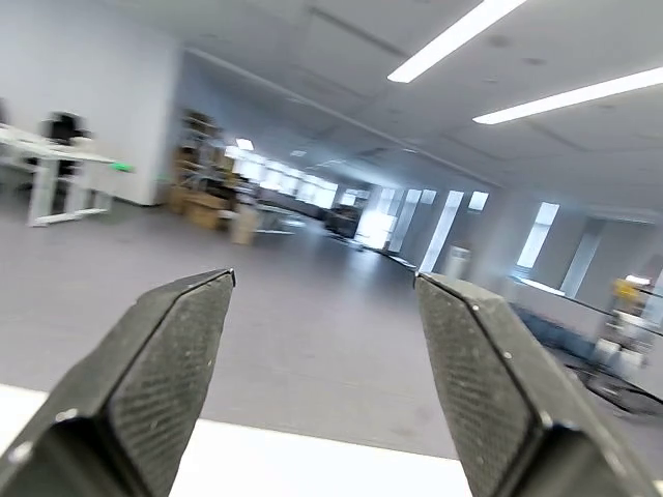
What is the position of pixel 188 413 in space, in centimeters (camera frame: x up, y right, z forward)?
(-3.4, -3.3, 7.1)

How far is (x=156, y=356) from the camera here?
0.06 meters

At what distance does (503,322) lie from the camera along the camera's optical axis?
64 mm

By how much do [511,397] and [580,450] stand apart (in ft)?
0.04

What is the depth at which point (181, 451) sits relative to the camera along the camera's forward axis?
2.68 inches

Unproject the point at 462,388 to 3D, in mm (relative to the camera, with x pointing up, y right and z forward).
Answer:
(-28, 29, 70)

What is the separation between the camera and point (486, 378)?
0.199 feet

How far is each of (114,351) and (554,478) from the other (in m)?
0.08

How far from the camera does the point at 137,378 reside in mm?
54

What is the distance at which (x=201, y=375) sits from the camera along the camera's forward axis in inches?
3.06

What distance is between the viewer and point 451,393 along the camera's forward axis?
75mm

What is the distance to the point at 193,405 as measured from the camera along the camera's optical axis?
7.4 cm

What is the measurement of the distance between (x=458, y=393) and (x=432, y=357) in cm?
1.6

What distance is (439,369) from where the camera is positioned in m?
0.08

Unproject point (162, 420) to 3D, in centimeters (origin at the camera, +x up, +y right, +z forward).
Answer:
(-3.0, -3.3, 6.1)
